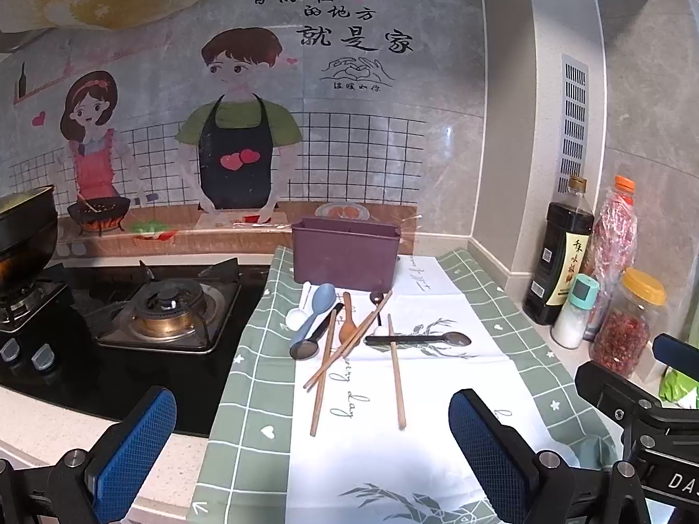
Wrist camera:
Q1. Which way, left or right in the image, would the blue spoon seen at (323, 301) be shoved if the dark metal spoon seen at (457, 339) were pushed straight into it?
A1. left

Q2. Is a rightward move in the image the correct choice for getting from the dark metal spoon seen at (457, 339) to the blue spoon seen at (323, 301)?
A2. no

